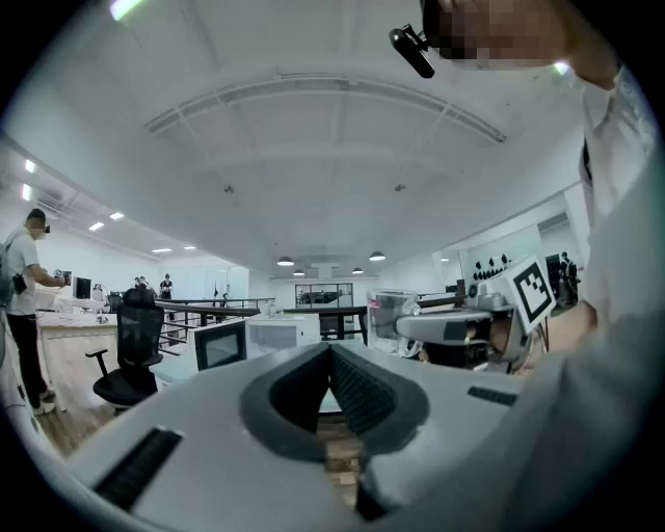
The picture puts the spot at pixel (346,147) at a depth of 2.4 meters.
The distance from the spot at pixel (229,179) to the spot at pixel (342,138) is 2.5 meters.
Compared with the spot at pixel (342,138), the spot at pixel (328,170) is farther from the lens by 0.7 meters.
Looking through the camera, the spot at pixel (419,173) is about 2.9 meters away.
